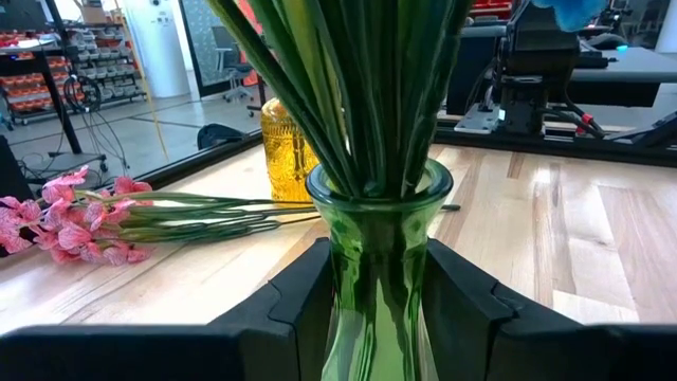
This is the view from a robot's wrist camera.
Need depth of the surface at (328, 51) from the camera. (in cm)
6.1 cm
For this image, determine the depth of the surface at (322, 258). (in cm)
8.9 cm
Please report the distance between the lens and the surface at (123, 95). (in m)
4.976 m
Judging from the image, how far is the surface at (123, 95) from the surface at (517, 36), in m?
5.841 m
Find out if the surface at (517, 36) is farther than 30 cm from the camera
yes
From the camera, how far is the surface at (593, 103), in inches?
25.5 in
